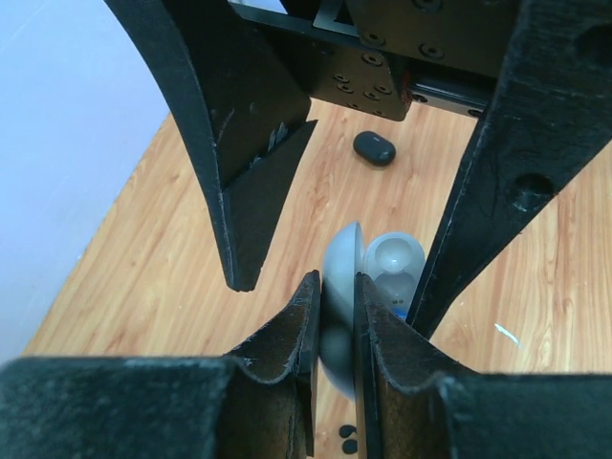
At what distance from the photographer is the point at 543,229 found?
45.0cm

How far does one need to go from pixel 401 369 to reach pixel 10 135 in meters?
0.615

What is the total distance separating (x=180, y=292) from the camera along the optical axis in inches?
21.88

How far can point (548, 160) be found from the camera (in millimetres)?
71

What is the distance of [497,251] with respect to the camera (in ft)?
0.300

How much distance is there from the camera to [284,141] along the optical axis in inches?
5.81

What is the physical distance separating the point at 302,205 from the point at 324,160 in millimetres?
80

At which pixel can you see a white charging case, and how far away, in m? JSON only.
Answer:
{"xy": [396, 268], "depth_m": 0.157}

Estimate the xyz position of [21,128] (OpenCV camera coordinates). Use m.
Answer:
(-0.353, -0.126, 0.546)

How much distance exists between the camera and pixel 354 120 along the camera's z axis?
2.048 feet

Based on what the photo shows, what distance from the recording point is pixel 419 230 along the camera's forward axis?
19.56 inches

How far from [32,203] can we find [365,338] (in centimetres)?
60.7

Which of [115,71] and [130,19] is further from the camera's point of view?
[115,71]

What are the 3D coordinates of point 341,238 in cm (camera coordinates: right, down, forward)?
(1.3, 0.3, 15.1)

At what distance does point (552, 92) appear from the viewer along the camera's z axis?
0.060 m

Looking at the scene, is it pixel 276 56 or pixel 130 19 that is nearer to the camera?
pixel 130 19

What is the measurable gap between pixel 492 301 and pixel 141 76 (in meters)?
0.633

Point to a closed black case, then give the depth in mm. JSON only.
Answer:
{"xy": [374, 148], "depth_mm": 558}

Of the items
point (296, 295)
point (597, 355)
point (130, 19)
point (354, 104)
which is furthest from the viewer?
point (597, 355)
